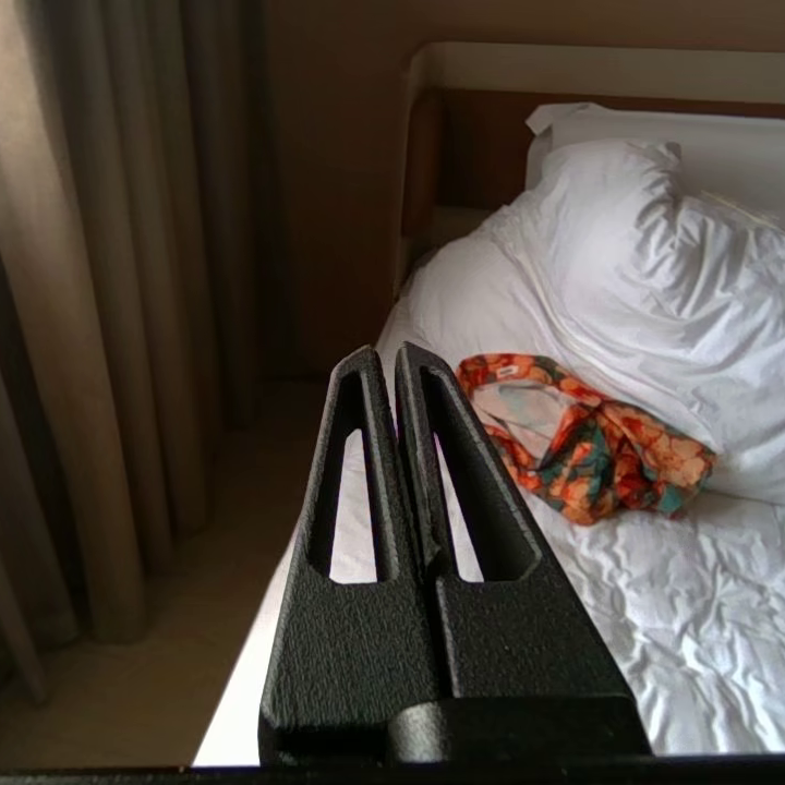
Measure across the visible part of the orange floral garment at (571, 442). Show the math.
Physical size ≈ 19.3 cm
Edges: (542, 497), (599, 393)
Size in the image = √((599 − 542)² + (497 − 393)²) = 119 px
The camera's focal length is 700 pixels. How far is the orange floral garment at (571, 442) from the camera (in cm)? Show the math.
Depth = focal length × physical size / size in the image = 700 × 19.3 / 119 = 113.5 cm
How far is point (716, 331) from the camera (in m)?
1.082
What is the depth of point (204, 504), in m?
1.791
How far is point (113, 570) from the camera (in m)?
1.354
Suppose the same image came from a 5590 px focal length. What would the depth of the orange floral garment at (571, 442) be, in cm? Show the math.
Depth = focal length × physical size / size in the image = 5590 × 19.3 / 119 = 906.6 cm
